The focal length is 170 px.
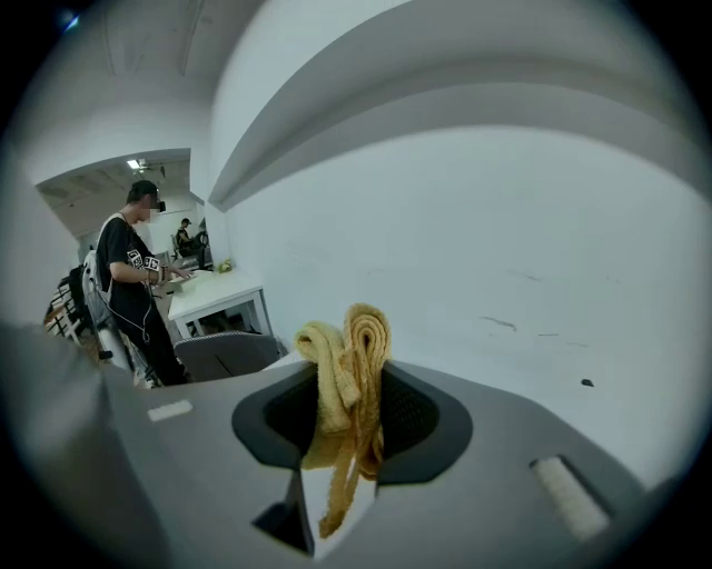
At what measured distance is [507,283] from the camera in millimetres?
233

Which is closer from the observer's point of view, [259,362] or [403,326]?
[403,326]

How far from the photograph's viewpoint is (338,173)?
0.414 meters

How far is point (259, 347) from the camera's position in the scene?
0.603 m

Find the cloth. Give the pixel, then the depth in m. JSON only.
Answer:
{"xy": [346, 356], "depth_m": 0.084}

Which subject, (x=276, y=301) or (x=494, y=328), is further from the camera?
(x=276, y=301)

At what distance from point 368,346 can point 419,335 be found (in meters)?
0.330

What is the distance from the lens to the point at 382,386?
0.090 metres

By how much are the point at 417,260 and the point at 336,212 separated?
266 millimetres

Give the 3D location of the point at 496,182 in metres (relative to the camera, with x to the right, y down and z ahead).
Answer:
(0.234, -0.163, 0.205)

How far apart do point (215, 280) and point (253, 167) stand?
99.5cm

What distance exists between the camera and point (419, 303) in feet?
1.173

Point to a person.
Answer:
(135, 290)

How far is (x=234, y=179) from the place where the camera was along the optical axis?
0.868 metres

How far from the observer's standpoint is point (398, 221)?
344 millimetres

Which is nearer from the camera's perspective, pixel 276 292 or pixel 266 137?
pixel 266 137

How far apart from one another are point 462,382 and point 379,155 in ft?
1.391

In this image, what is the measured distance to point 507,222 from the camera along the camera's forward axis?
0.696ft

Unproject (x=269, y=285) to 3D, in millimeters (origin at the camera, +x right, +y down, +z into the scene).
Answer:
(-513, 26, 939)
